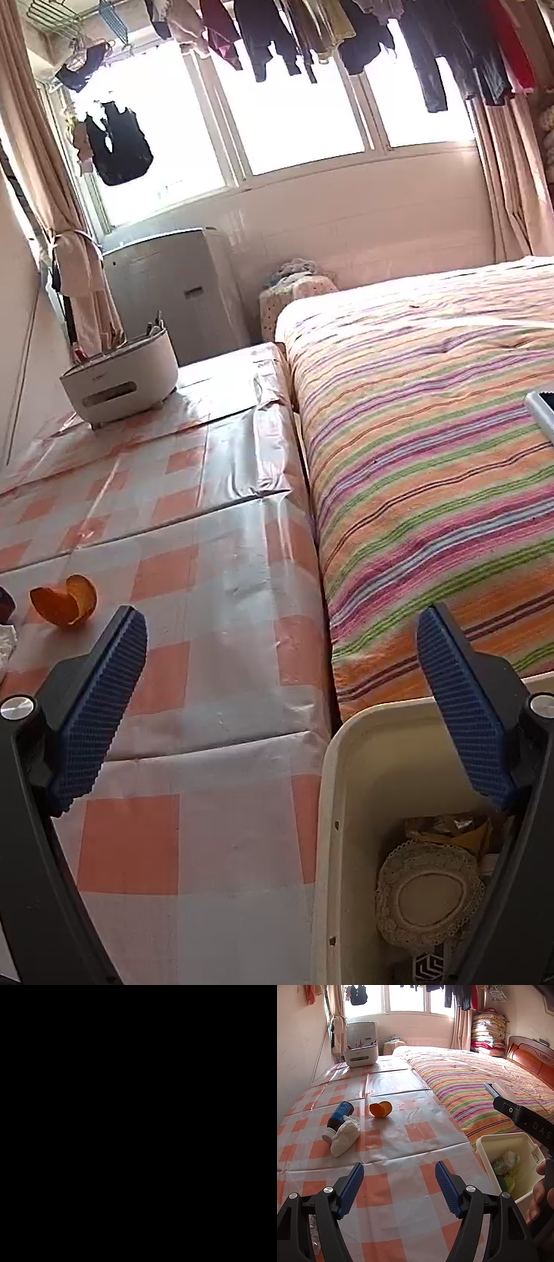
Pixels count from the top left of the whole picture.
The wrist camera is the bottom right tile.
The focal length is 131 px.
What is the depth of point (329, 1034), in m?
1.082
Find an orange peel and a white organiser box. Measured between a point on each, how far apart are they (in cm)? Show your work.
Orange peel: pixel (381, 1109), depth ≈ 30.6 cm
White organiser box: pixel (361, 1056), depth ≈ 63.7 cm
Gap across the image ≈ 40.9 cm
Depth gap = 63.7 − 30.6 = 33.1 cm
Straight-line distance = √(gap across the image² + depth gap²) = √(40.9² + 33.1²) = 52.6 cm
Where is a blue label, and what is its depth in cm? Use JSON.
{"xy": [339, 1118], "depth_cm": 27.2}
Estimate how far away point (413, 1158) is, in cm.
23.3
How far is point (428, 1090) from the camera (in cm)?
42.7
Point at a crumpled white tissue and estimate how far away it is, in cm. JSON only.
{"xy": [346, 1137], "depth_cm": 24.7}
